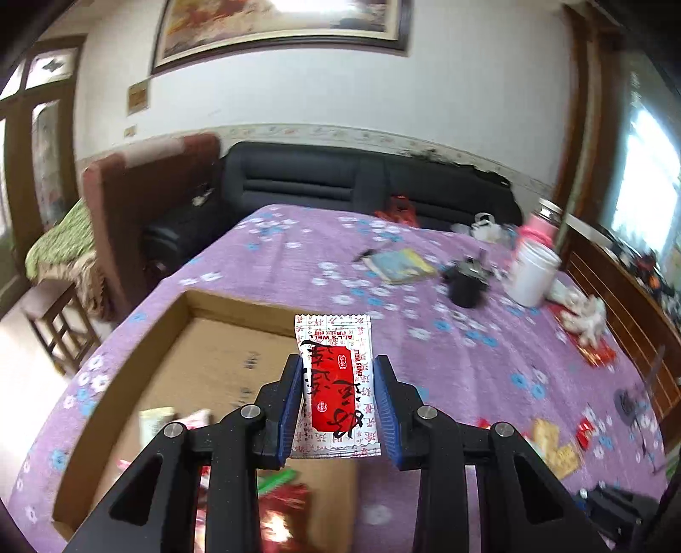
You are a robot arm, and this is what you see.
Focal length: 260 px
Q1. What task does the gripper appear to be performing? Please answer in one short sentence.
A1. The gripper appears to be moving a small packaged snack into or out of an open box.

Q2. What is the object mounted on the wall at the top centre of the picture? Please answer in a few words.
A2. A framed picture

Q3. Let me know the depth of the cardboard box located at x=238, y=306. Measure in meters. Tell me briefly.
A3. 0.273 metres or so.

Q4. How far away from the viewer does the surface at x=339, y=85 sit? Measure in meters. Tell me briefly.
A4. Close to 1.217 metres.

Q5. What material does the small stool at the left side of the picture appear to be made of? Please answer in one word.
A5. Wood

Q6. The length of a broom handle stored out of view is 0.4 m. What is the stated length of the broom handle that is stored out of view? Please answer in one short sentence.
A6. The stated length of the broom handle is 0.4 m.

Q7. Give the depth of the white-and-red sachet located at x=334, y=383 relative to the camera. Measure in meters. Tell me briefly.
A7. The depth is 0.112 metres.

